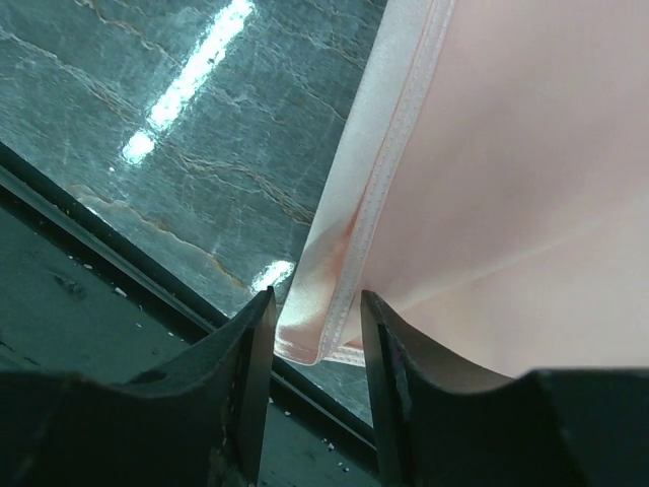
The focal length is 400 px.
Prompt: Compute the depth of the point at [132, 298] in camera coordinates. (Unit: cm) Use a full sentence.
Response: The z-distance from the camera to the point at [132, 298] is 18.1 centimeters.

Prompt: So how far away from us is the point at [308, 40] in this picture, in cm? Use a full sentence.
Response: In camera coordinates, the point at [308, 40] has a depth of 13.7 centimeters.

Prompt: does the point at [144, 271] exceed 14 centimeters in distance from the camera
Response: Yes.

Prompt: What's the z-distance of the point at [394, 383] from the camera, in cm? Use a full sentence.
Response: From the lens, the point at [394, 383] is about 8.3 centimeters away.

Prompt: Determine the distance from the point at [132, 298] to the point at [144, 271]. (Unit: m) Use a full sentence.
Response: The segment joining the point at [132, 298] and the point at [144, 271] has a length of 0.015 meters.

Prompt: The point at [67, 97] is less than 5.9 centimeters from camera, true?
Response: No.

